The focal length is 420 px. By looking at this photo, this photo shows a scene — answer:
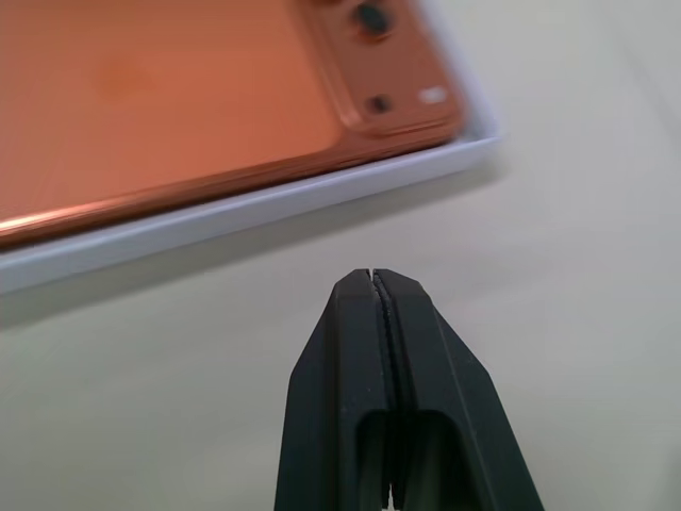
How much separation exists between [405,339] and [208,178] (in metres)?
0.081

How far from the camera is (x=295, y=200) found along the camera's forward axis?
13.1 centimetres

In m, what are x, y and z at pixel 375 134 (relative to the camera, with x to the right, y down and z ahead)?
(0.013, -0.040, 0.139)

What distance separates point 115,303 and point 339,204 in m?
0.074

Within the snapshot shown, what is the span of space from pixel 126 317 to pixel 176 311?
0.044 feet

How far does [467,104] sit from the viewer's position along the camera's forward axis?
15.9 cm

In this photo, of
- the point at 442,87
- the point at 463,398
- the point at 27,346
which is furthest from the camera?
the point at 442,87

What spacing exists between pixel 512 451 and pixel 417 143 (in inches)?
4.31

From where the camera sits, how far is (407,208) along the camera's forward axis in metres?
0.148

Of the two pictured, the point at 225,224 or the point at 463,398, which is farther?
the point at 225,224

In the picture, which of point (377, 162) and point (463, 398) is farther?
point (377, 162)

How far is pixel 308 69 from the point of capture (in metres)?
0.143

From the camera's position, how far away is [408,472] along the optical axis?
64 millimetres

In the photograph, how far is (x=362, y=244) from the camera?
0.139 meters

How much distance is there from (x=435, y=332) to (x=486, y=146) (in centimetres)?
10.9

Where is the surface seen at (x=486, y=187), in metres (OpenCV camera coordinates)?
(0.057, -0.025, 0.159)

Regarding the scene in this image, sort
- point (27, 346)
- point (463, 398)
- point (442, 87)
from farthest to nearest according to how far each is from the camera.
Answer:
point (442, 87) → point (27, 346) → point (463, 398)

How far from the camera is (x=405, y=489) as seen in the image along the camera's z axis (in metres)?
0.065

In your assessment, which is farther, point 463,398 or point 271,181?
point 271,181

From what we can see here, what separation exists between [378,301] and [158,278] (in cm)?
7.3

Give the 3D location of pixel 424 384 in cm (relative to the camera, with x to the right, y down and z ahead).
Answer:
(1.3, 1.9, 6.1)

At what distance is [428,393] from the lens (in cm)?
6.0

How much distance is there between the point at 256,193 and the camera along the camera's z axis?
4.95 inches
